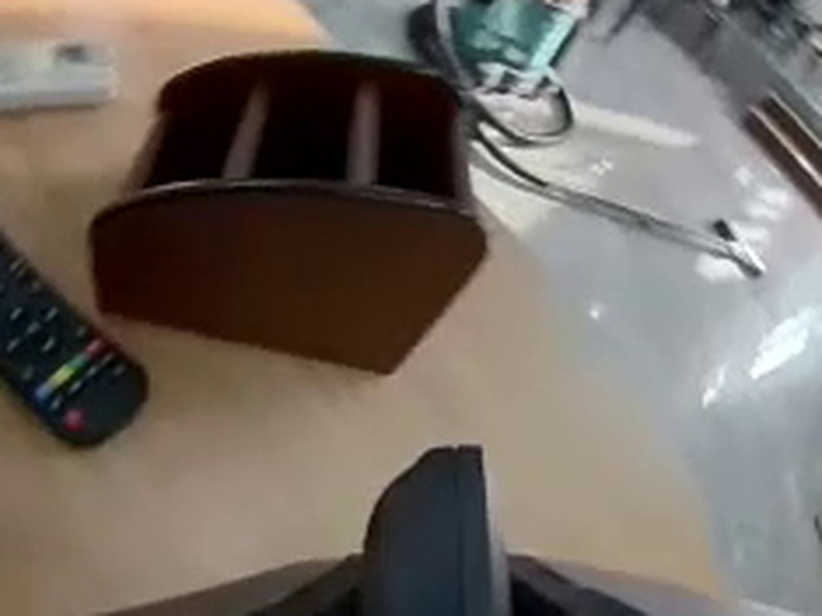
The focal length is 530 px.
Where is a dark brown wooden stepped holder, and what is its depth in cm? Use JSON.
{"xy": [295, 208], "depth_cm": 18.2}
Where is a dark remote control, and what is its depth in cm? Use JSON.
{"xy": [68, 376], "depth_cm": 19.6}
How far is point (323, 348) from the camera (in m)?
0.261
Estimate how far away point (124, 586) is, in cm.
17.5
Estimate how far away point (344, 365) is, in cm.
27.6
